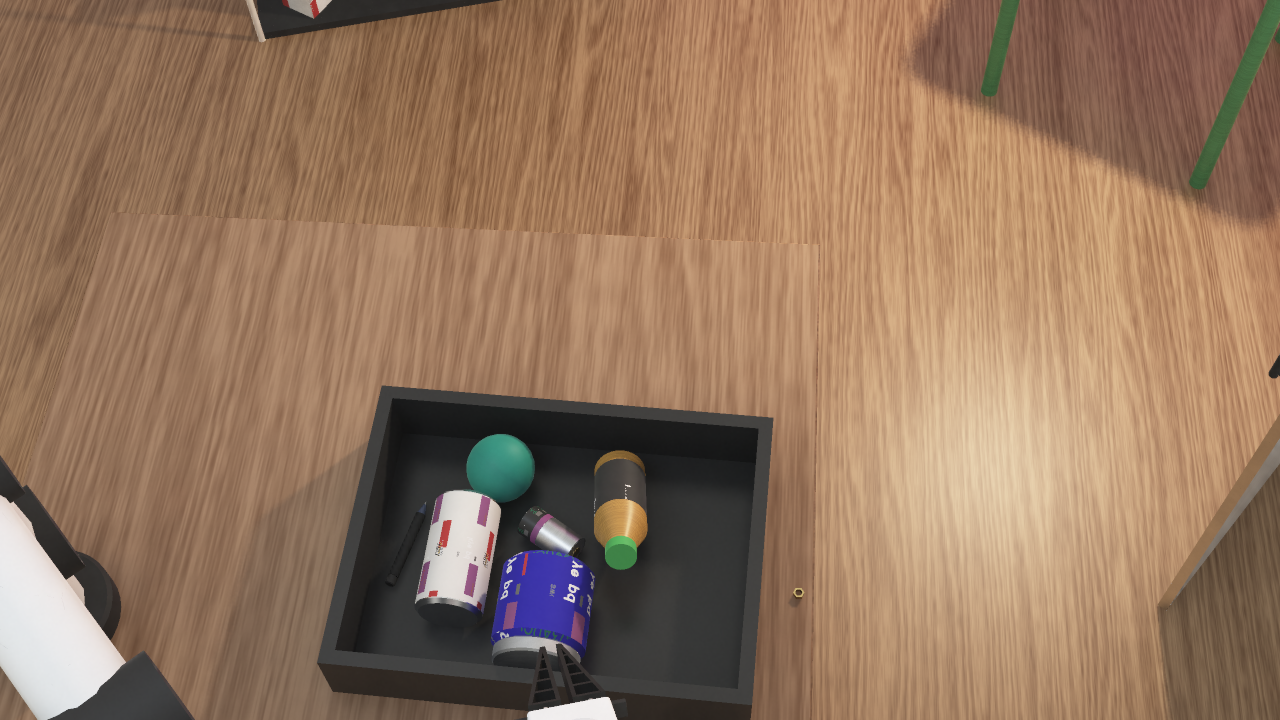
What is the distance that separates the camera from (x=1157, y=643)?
212.4 cm

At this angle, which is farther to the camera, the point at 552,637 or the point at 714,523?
the point at 714,523

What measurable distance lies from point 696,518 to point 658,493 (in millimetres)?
48

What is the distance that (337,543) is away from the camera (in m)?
1.569

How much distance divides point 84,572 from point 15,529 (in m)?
0.355

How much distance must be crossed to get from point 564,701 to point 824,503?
0.890 metres

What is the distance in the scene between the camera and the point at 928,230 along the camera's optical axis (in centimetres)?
251.1

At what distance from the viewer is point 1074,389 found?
234.4 cm

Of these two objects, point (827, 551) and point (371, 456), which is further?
point (827, 551)

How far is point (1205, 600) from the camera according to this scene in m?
2.156

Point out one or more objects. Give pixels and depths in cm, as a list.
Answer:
- can (458, 558): 148.1 cm
- bottle (620, 507): 147.6 cm

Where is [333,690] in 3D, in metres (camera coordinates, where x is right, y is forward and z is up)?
(-0.294, 1.482, -0.316)

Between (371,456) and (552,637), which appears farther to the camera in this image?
(371,456)

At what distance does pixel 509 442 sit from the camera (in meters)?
1.550

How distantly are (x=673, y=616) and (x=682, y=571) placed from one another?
49mm

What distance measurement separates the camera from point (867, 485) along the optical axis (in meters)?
2.266

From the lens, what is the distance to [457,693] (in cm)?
145.0

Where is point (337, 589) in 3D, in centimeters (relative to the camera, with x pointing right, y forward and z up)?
(-28.5, 146.0, -21.7)
